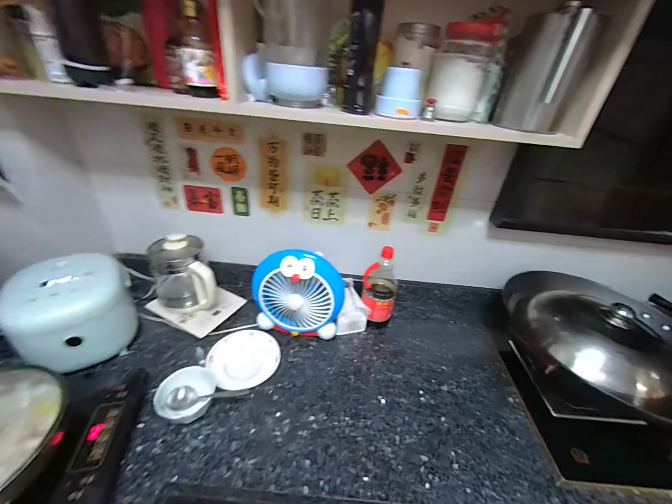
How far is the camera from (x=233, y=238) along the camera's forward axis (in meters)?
0.889

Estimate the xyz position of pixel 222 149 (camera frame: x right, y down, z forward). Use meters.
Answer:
(-0.298, -0.269, 0.764)

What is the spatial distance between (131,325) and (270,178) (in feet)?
1.690

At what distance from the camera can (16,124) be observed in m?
0.662

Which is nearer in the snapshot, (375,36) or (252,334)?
(375,36)

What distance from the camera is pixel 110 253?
948 millimetres

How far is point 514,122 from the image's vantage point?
539 millimetres

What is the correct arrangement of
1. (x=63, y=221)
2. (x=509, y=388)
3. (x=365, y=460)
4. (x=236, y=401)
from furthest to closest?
(x=63, y=221), (x=509, y=388), (x=236, y=401), (x=365, y=460)

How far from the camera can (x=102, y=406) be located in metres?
0.561

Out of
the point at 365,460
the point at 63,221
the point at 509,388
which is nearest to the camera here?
the point at 365,460

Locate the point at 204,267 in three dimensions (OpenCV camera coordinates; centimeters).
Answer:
(-34.8, 4.2, 76.5)

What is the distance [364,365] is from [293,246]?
418 mm

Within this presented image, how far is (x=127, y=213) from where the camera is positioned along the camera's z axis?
926mm

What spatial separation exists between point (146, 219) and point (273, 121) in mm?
590

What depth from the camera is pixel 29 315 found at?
22.79 inches

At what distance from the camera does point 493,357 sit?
2.706 ft

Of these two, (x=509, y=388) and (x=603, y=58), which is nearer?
(x=603, y=58)

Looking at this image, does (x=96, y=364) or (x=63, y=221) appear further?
(x=63, y=221)

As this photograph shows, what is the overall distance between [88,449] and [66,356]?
0.208 metres

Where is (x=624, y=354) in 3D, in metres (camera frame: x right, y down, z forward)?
(0.627, 0.223, 0.631)

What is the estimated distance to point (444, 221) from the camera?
0.843 m

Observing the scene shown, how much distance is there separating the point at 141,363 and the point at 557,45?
1049mm

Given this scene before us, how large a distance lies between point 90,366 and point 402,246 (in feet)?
2.763
